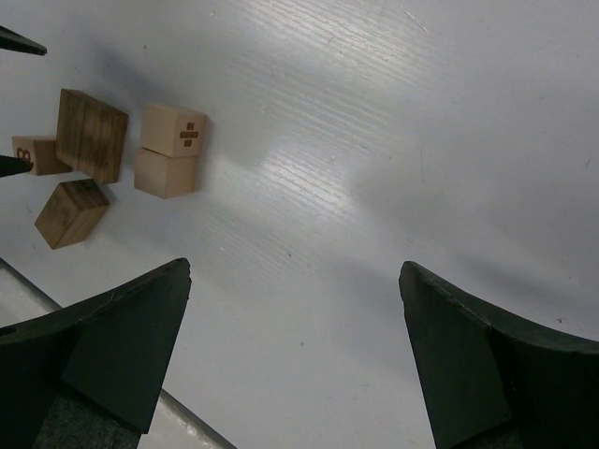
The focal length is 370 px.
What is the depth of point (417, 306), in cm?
12.5
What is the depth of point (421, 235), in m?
0.22
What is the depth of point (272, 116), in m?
0.24
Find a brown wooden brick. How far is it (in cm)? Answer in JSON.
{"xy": [92, 126], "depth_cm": 28.5}
